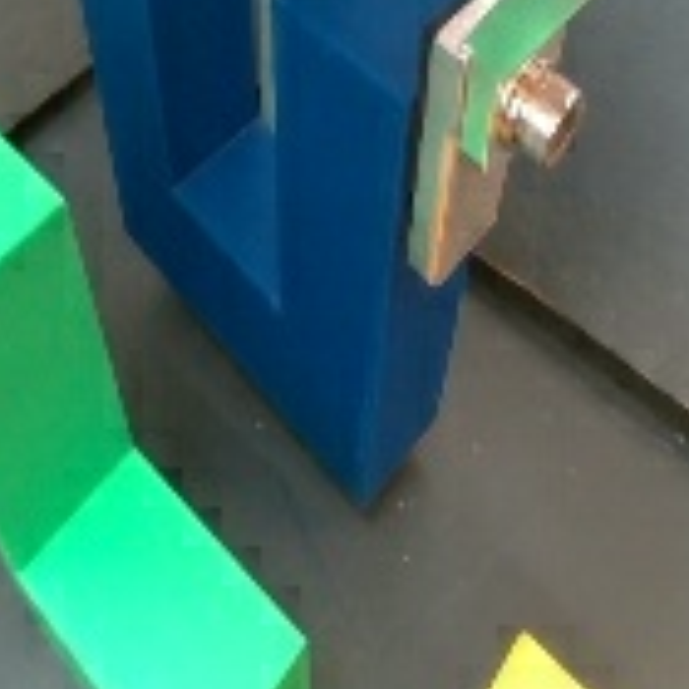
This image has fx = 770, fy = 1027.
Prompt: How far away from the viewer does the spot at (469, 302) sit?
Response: 24.2 cm

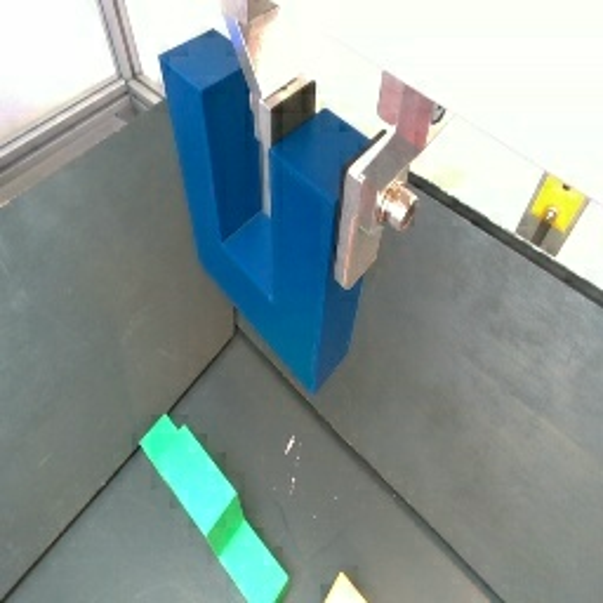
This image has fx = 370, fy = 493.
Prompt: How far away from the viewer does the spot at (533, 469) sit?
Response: 30.4 cm

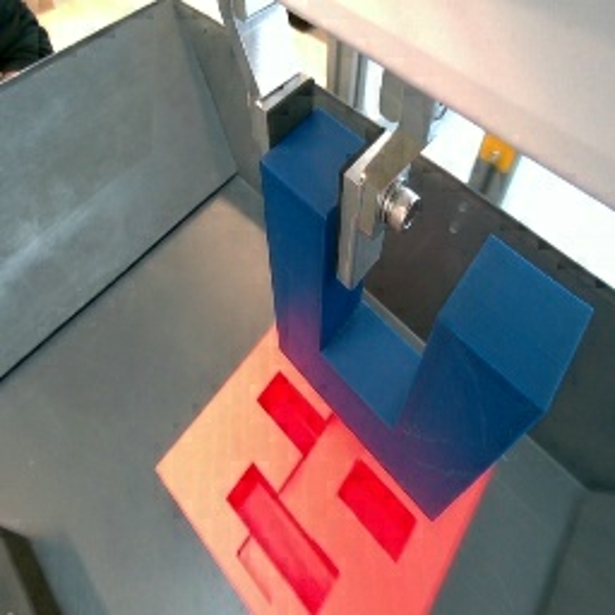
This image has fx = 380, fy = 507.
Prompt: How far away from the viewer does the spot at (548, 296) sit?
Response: 10.4 cm

